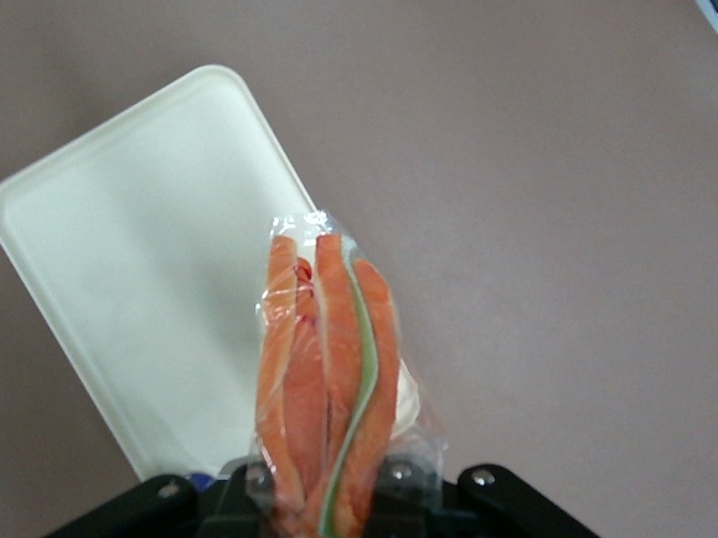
(1) Depth reading at the surface at (456, 77) (centimeters)?
Solution: The depth is 43.6 cm.
(2) How far is it from the surface at (309, 534) over to the sandwich seen at (326, 391) (centimeters)?
Solution: roughly 3.5 cm
(3) Range to the sandwich seen at (326, 391) (centimeters)?
Solution: The depth is 12.8 cm.
(4) Find the depth of the surface at (429, 134). I need it in centimeters.
Solution: Depth: 43.8 cm.
(5) How far off is the surface at (655, 253) from the surface at (564, 396) (centimeters)?
Solution: About 15.8 cm apart.
(6) Under 20 cm from the camera, the surface at (21, 414)?
Solution: nope
(7) So how far away from us is the surface at (564, 396) in this picture (centimeters)?
Solution: 44.6 cm or so.
(8) Estimate how far from the lens the surface at (309, 534) is. I need it in centimeters.
Solution: About 10.3 cm.
